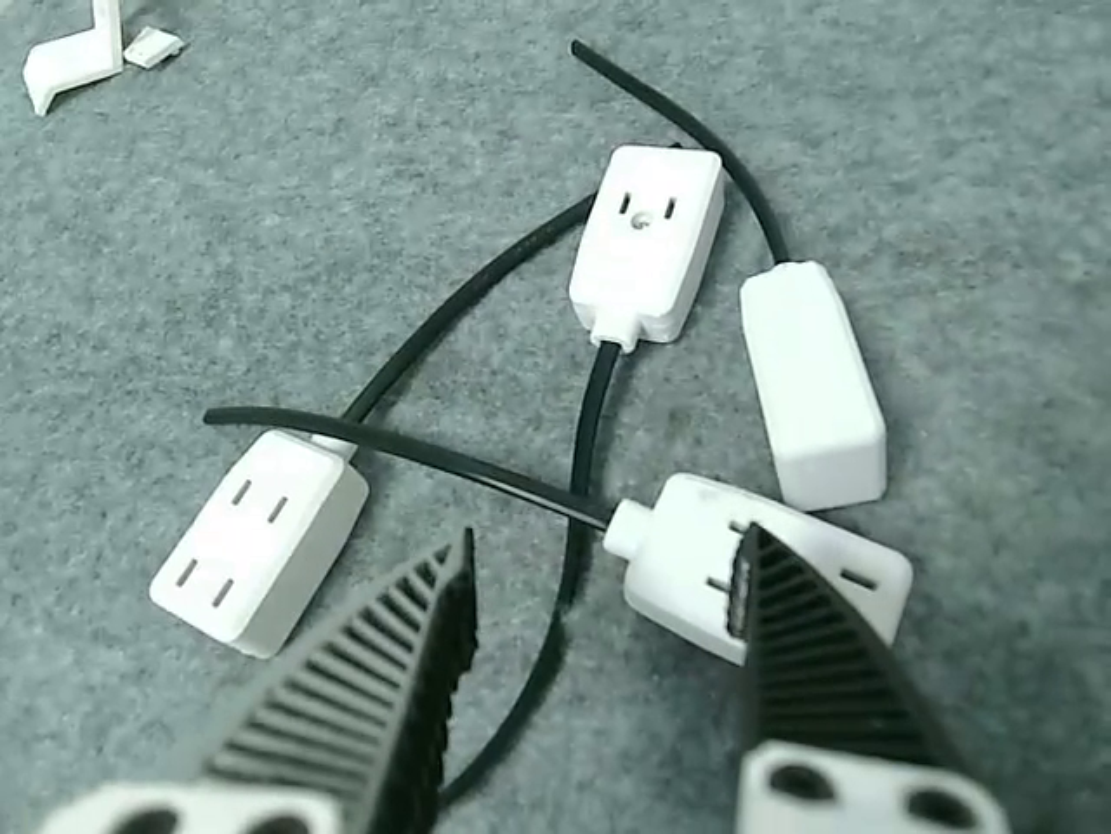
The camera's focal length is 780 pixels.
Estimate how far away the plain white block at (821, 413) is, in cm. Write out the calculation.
Physical size ≈ 5.4 cm
Edges: (787, 263), (843, 505)
Size in pixels = √((843 - 787)² + (505 - 263)²) = 248 px
Distance from the camera = focal length × physical size / size in pixels = 780 × 5.4 / 248 = 17.0 cm
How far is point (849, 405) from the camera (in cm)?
15.1
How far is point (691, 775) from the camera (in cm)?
15.6
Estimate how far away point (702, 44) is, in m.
0.25
